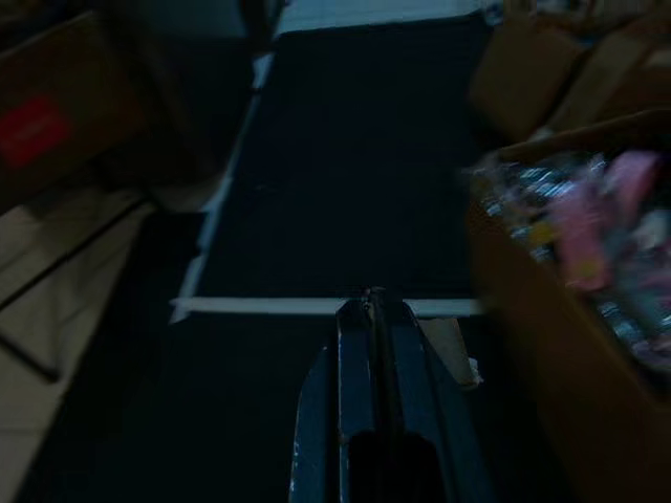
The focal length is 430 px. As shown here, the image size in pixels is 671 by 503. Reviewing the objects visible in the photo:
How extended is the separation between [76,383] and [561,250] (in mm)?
948

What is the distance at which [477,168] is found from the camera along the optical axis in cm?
62.3

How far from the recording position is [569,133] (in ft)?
2.142

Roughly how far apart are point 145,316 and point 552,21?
1112 mm

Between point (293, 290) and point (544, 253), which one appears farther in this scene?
point (293, 290)

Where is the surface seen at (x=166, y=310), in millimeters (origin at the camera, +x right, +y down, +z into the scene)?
(-382, 140, 985)

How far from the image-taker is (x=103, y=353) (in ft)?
3.088

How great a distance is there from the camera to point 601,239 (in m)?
0.512

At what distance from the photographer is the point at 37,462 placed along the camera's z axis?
824 mm

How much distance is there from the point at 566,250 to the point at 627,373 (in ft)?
0.491

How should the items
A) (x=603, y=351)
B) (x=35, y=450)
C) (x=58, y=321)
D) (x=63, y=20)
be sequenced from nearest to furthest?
(x=603, y=351) → (x=63, y=20) → (x=35, y=450) → (x=58, y=321)

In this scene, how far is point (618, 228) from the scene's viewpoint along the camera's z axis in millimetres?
521

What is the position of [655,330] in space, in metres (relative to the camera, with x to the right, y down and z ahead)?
(0.349, 0.087, 0.467)

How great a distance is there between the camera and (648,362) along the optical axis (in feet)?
1.506

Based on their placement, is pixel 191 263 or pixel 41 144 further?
pixel 191 263

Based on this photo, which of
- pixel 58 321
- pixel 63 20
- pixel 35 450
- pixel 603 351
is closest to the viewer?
pixel 603 351

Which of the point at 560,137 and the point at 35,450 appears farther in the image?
the point at 35,450

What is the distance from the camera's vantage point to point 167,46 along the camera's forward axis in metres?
0.942

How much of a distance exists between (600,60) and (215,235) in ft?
3.070

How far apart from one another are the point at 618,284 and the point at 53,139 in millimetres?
794

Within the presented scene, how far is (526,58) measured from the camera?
98.2 centimetres

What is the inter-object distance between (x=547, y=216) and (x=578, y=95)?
501mm

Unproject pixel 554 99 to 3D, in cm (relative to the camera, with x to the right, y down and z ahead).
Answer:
(48.5, -33.1, 94.5)
